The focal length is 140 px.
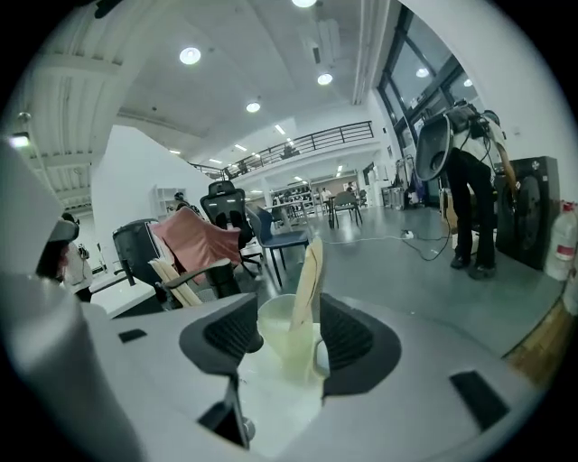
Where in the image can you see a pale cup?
[271,329]

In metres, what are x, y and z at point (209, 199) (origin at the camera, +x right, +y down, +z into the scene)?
(-0.885, -0.325, 1.372)

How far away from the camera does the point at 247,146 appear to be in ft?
22.082

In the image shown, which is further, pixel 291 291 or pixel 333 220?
pixel 333 220

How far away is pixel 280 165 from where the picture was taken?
18.581 ft

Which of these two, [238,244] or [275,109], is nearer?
[238,244]

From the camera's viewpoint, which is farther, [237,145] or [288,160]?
[237,145]

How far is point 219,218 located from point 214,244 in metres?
0.579

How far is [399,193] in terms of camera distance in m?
3.132

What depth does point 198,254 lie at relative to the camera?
37.02 inches

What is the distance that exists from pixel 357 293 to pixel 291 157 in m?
5.738

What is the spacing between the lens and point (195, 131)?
4939 millimetres

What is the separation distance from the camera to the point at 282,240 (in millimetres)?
1221

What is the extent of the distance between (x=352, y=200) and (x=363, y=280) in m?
2.017

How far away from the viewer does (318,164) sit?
18.114ft

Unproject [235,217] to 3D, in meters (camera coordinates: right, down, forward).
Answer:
(-0.648, -0.135, 1.583)

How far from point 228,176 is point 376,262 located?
24.536 feet

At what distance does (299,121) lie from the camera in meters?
5.204
